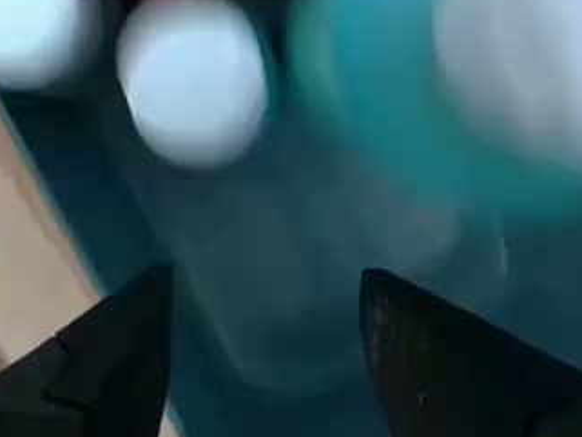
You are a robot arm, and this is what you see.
Q1. Work out how far pixel (x=97, y=310) is from pixel (x=265, y=198). (in inches)
A1. 5.4

Q2. Work out how far pixel (x=359, y=252) is from pixel (x=390, y=191). (in inches)
A2. 1.0

Q3. Work out how far pixel (x=57, y=307) is from pixel (x=193, y=381). (in inches)
A3. 2.5

Q4. Estimate the camera's range to pixel (x=265, y=198). (in inches)
A4. 8.5

Q5. Can you tell how far pixel (x=359, y=252) is from the camera, in inches?
A5. 8.8

Q6. Would you say pixel (x=97, y=310) or pixel (x=193, y=381) is farther from the camera?
A6. pixel (x=193, y=381)

Q7. What depth would a depth sensor at the camera report for pixel (x=390, y=191), in inches?
A7. 8.6

